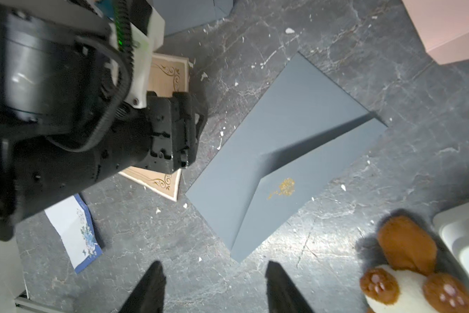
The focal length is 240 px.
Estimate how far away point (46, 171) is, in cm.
12.6
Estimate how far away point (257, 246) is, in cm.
28.8
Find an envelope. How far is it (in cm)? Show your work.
Location: (287, 145)
Edges: (222, 240), (342, 89)
Apparent size = √((342 − 222)² + (240 − 89)²) = 193 px
Actual size ≈ 22.1 cm
Distance = focal length × actual size ÷ apparent size = 240 × 22.1 ÷ 193 = 27.5 cm
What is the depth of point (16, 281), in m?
0.611
